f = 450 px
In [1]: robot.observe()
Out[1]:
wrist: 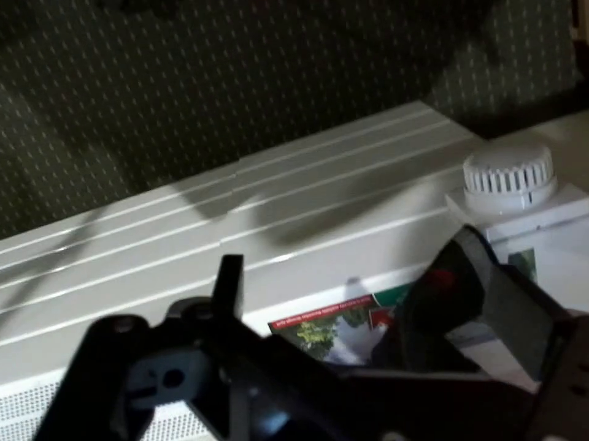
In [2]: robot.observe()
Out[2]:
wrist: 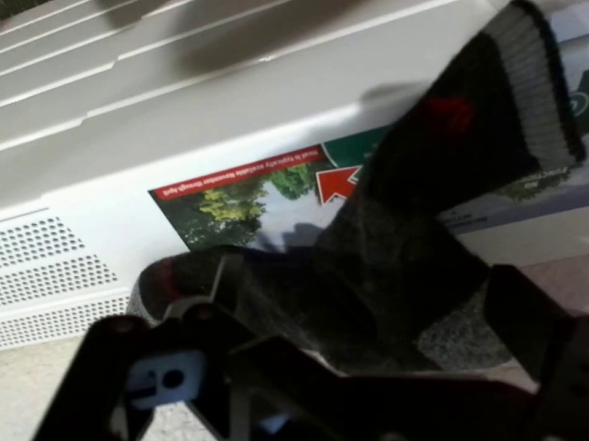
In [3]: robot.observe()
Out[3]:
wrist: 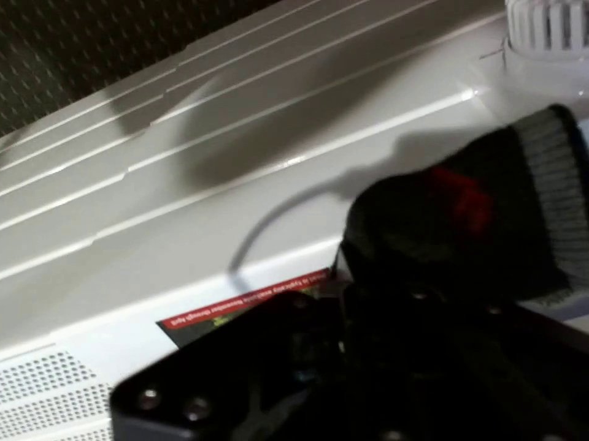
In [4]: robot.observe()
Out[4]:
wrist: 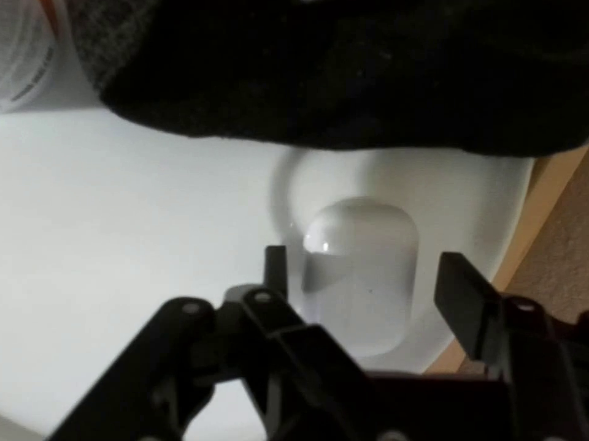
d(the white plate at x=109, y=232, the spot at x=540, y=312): 139 mm
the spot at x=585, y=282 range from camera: 316 mm
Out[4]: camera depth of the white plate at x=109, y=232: 160 mm
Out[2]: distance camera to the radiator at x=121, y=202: 215 mm
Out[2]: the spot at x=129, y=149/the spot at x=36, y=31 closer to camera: The spot at x=129, y=149
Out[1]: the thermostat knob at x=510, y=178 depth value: 327 mm
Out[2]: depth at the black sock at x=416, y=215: 182 mm
